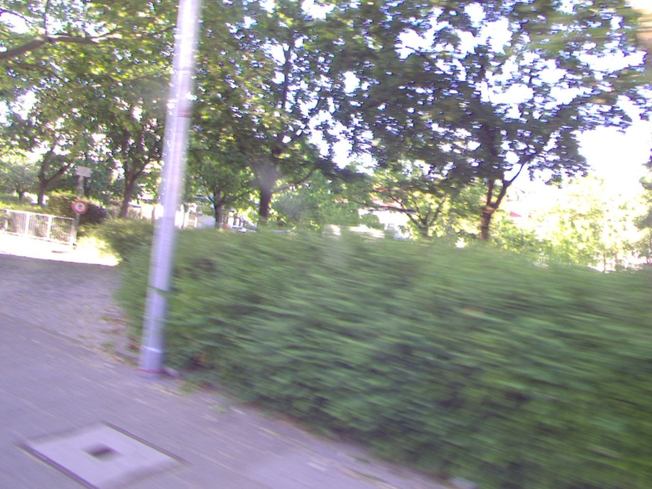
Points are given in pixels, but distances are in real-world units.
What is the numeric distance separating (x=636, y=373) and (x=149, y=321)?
164 inches

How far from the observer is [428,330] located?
3802 millimetres

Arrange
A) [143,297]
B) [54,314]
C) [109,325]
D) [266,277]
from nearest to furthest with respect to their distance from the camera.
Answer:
[266,277] < [143,297] < [109,325] < [54,314]

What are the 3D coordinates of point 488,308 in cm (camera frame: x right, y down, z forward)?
(109, 41, 357)

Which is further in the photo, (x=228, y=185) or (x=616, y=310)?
(x=228, y=185)

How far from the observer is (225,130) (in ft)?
72.0

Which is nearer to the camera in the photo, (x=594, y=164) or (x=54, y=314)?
(x=54, y=314)

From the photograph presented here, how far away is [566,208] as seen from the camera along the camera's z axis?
53.8 meters

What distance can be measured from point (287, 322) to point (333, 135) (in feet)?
51.2

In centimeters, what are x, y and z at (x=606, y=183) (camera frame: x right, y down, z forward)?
(3708, -780, 6850)

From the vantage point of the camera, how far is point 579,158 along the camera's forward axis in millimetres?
16586

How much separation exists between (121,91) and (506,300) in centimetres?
2548

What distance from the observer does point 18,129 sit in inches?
1284

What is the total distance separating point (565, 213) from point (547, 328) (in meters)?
50.8

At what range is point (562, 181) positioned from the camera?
19.4 metres

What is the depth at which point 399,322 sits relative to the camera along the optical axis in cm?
396

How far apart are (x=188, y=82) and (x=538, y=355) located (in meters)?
3.79

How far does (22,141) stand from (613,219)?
58074mm

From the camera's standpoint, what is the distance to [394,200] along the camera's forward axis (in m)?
29.2

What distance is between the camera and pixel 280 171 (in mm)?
23736

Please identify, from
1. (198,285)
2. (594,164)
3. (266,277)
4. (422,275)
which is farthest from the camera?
(594,164)

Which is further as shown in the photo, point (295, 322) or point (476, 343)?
point (295, 322)

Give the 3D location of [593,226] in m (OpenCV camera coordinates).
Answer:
(28.03, -1.86, 54.43)
